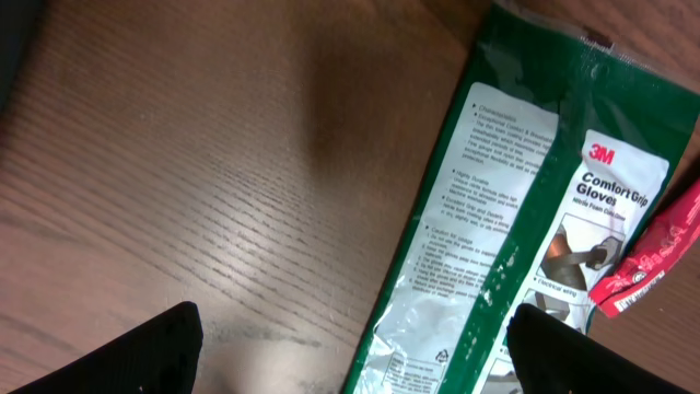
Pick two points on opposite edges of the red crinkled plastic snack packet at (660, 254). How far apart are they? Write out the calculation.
Physical size ≈ 2.4 cm
Edge pixels: (641, 237), (673, 265)
Size in pixels = √((673 − 641)² + (265 − 237)²) = 43 px
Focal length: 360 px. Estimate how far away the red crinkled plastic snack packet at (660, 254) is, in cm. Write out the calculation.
Depth = focal length × physical size / size in pixels = 360 × 2.4 / 43 = 20.1 cm
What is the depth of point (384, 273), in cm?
21.0
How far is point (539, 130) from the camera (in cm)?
18.6
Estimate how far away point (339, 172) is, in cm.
19.6
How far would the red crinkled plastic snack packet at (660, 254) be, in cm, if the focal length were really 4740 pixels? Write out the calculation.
Depth = focal length × physical size / size in pixels = 4740 × 2.4 / 43 = 264.6 cm
